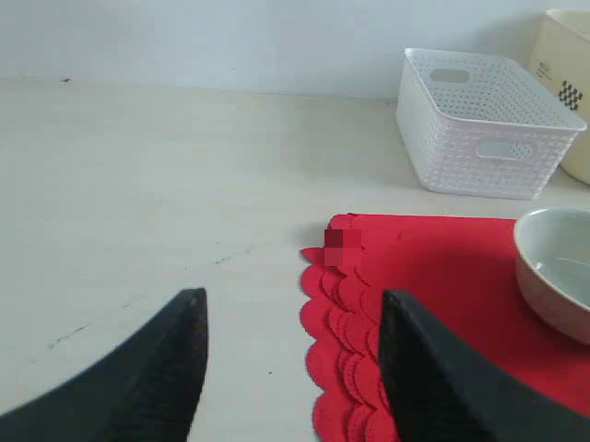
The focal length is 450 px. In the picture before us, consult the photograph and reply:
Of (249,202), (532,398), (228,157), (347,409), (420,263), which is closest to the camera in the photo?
(532,398)

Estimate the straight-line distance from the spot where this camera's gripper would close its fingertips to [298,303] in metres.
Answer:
0.232

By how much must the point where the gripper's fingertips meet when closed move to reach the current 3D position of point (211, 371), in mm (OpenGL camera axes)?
(-55, -79, -176)

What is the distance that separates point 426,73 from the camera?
607mm

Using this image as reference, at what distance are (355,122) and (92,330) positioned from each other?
41.8 centimetres

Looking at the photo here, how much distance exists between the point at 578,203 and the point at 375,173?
217mm

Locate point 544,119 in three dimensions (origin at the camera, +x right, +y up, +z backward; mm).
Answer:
(269, 88, -491)

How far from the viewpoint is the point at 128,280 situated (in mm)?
353

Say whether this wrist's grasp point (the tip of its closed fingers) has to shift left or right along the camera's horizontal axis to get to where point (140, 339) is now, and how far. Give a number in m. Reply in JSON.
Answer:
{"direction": "left", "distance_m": 0.031}

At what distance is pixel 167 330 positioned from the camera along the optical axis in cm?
9.2

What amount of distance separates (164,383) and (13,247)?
0.354 metres

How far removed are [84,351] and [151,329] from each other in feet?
0.806

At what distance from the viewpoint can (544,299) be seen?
32.2 centimetres

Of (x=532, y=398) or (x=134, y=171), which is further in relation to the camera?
(x=134, y=171)

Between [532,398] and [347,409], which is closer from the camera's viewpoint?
[532,398]

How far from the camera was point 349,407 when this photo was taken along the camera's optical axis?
0.923 ft

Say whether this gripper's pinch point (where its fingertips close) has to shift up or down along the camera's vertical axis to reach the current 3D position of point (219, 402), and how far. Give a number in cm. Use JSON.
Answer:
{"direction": "down", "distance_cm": 9.2}

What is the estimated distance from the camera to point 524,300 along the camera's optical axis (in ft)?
1.182

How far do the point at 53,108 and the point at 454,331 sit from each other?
52.6cm

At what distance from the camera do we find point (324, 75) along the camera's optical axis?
0.651 m

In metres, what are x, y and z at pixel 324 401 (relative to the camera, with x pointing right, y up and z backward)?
(0.020, -0.124, -0.284)

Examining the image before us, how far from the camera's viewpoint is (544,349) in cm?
32.6

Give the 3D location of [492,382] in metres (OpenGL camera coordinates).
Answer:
(0.033, -0.030, -0.076)

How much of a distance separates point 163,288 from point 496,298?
0.852ft

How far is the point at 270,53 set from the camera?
631mm

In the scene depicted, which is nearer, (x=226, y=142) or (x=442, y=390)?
(x=442, y=390)

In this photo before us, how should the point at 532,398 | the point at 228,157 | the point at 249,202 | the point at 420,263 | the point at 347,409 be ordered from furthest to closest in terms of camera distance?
the point at 228,157 > the point at 249,202 > the point at 420,263 > the point at 347,409 > the point at 532,398
